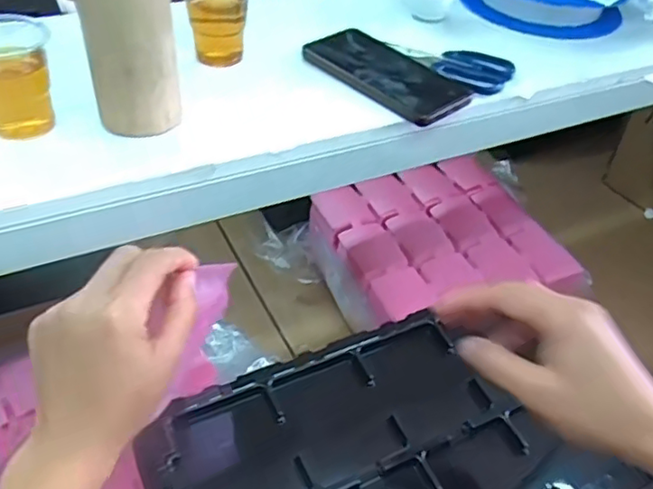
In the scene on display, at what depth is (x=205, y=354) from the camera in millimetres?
861

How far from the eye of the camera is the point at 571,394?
13.62 inches

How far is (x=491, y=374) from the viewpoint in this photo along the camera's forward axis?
375mm

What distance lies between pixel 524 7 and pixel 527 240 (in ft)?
1.120

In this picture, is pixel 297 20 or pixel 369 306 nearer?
pixel 297 20

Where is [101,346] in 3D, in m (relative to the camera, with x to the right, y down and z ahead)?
(-0.123, 0.056, 0.345)

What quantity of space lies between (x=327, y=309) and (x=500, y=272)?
0.273 meters

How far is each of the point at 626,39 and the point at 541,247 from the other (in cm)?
31.0

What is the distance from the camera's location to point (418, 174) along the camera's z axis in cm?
100.8

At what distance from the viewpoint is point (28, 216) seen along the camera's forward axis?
50.9 centimetres

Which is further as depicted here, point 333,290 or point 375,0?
point 333,290

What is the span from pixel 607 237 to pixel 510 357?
95.6 centimetres

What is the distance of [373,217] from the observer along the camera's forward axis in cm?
94.1

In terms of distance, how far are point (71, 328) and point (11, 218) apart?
0.668 ft

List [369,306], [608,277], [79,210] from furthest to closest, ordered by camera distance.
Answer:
[608,277] > [369,306] > [79,210]

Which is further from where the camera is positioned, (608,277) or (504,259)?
(608,277)

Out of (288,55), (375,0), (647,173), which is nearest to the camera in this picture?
(288,55)

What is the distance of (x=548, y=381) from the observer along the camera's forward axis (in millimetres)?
352

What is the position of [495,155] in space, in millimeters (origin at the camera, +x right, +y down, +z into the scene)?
(343, -180, 1248)

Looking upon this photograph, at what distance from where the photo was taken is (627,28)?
723mm

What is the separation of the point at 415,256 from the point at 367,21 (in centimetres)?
34.4

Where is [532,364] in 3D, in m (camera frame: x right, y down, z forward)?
(0.121, 0.071, 0.360)

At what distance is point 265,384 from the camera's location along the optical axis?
0.501m
